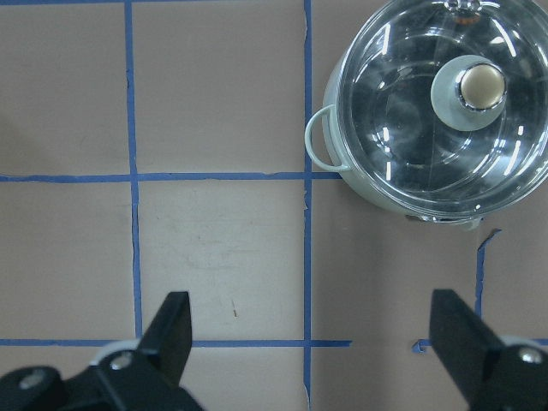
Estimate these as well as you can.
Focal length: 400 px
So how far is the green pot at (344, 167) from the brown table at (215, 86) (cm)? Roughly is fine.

I get 23 centimeters.

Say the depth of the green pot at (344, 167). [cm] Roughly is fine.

About 42 centimeters.

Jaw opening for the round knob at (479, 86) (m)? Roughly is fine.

roughly 0.04 meters

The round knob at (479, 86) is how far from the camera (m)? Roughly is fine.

I'd say 0.34 meters.

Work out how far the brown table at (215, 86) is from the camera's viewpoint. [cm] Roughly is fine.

Around 54 centimeters.

